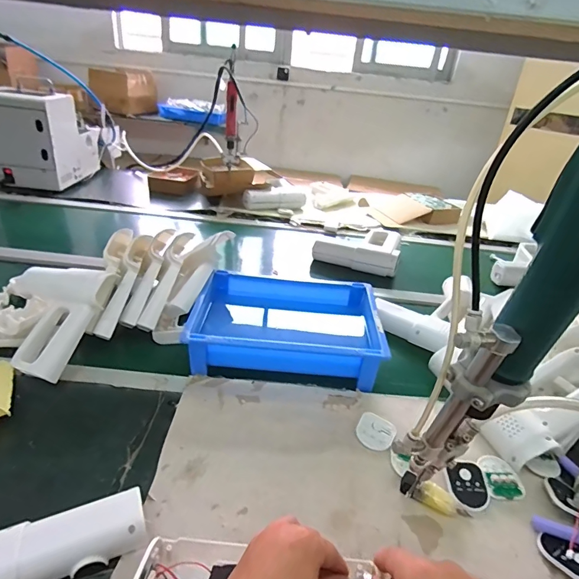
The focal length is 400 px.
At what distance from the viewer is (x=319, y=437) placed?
530mm

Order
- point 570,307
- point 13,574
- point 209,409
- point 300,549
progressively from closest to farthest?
1. point 570,307
2. point 300,549
3. point 13,574
4. point 209,409

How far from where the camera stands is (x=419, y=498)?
0.46 m

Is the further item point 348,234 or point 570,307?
point 348,234

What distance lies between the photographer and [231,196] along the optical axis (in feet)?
4.64

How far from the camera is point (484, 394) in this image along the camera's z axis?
239 millimetres

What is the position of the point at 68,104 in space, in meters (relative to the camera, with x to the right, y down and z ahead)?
(-0.723, -0.607, 1.298)

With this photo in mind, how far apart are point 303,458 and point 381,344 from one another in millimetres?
210

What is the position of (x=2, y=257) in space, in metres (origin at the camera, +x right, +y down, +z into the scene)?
(-0.687, -0.076, 0.948)

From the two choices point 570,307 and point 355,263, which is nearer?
point 570,307

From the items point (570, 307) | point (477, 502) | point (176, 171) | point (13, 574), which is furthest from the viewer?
point (176, 171)

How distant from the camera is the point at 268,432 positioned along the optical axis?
52.9 centimetres

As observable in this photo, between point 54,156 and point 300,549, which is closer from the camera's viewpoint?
point 300,549

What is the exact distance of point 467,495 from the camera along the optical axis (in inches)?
18.69

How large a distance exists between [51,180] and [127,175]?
14.33 inches

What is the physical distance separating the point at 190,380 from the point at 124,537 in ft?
0.79

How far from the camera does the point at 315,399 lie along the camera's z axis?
0.59 m

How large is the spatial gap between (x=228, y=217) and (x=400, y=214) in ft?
1.93

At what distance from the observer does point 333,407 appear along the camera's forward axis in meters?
0.58

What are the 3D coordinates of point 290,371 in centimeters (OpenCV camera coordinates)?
(0.2, 13.2, 63.2)

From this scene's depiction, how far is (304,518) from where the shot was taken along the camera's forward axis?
1.447 ft

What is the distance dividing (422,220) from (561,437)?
0.96m

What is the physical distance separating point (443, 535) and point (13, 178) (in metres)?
1.51
